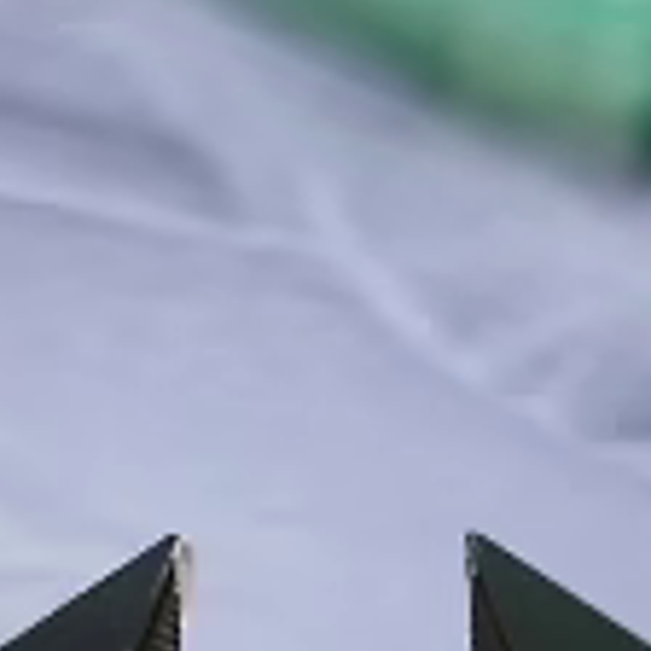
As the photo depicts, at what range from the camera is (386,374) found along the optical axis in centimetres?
36.6

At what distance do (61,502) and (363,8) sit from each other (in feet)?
0.546

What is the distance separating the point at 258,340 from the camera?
372mm

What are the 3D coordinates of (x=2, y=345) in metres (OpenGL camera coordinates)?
(-0.095, -0.006, -0.389)

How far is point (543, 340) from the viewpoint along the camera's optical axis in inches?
14.00

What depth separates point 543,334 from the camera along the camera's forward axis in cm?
35.5

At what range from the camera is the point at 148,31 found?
368 mm

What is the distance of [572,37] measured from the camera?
345 mm

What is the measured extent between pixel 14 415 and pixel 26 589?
55mm

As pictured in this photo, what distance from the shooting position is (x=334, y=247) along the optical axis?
14.35 inches

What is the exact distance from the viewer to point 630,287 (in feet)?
1.146

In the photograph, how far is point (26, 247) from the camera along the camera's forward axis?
1.257ft

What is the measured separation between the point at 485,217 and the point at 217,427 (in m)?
0.095

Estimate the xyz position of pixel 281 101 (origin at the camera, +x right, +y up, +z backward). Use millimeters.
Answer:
(-12, 61, -363)

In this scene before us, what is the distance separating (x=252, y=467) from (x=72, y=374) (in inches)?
2.35

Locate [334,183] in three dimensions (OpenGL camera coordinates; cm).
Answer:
(0.2, 3.8, -36.2)

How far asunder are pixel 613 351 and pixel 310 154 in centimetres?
9.6

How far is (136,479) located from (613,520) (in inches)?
5.30
